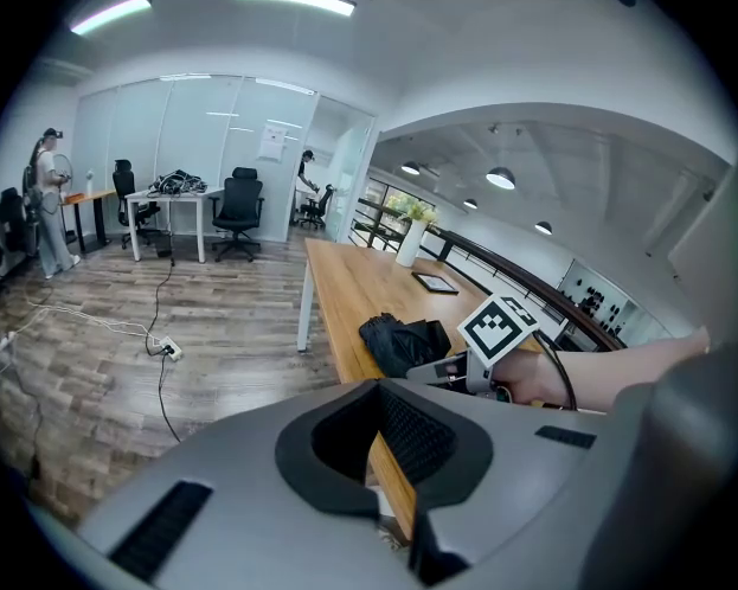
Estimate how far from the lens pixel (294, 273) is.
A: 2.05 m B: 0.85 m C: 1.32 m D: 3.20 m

A: 2.05 m

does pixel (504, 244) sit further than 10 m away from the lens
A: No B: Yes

A: No

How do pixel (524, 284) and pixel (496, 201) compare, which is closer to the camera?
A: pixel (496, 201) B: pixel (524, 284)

B: pixel (524, 284)

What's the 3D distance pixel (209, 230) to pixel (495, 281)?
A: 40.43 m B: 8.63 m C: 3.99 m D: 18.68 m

B: 8.63 m

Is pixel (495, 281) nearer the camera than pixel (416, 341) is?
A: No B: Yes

A: No

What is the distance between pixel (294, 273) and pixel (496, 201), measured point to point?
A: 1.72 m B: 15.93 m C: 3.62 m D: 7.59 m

D: 7.59 m

